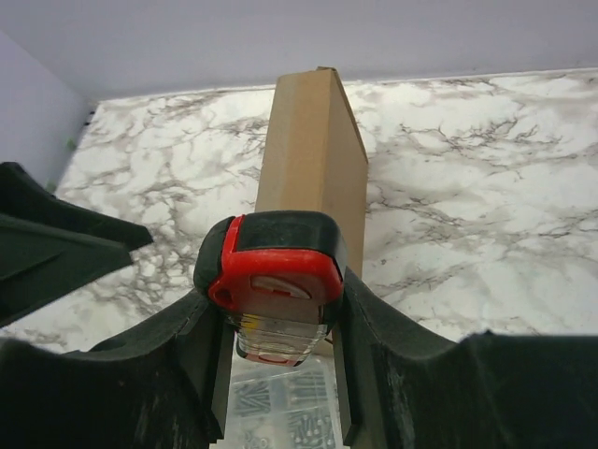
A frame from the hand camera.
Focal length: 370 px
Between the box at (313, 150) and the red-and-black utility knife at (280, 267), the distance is 25.9 cm.
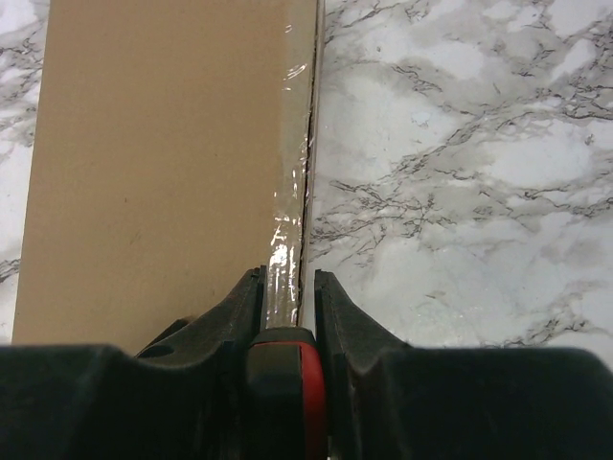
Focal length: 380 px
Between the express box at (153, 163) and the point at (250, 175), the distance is 6.2 cm.
